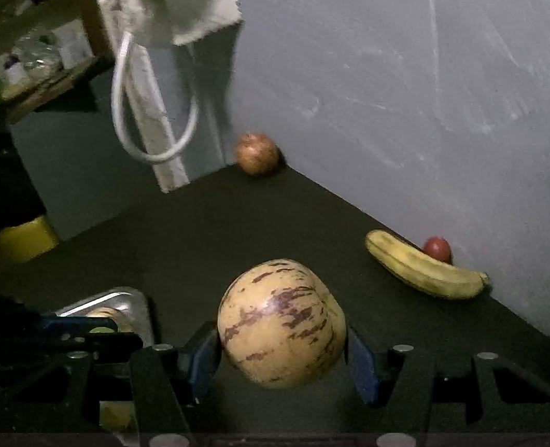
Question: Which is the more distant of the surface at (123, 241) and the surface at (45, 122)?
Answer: The surface at (45, 122)

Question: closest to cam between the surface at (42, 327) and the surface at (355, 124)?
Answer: The surface at (42, 327)

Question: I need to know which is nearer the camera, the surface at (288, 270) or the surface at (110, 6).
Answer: The surface at (288, 270)

